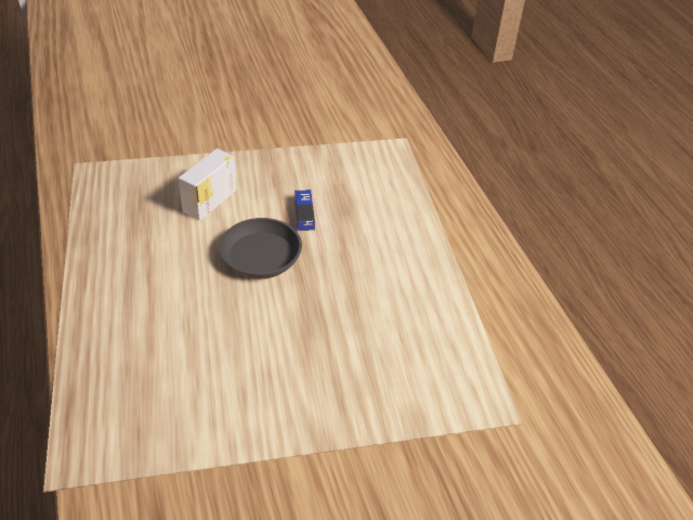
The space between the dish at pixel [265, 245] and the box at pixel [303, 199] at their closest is 0.5 inches.
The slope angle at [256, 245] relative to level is 0 degrees.
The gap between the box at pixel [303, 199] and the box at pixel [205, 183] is 2.8 inches.
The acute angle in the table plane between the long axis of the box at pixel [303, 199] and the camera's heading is 9 degrees.
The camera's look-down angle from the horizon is 45 degrees.
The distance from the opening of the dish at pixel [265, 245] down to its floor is 0.5 inches.
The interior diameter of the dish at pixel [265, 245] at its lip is 3.2 inches.
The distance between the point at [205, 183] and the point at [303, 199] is 4.5 inches.
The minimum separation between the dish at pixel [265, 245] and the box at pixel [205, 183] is 1.8 inches.
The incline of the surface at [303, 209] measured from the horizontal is 1 degree.
